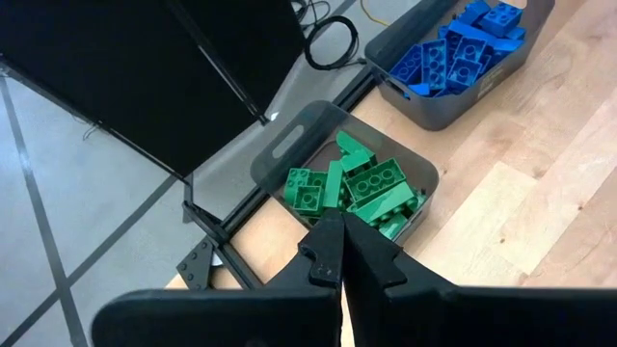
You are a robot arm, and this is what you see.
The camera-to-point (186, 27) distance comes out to 117 cm.
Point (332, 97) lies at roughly 160 cm from the camera.
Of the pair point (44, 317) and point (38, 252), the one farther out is point (38, 252).
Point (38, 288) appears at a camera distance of 176 cm.
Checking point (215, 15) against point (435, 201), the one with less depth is point (435, 201).
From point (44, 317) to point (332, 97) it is 191 cm.
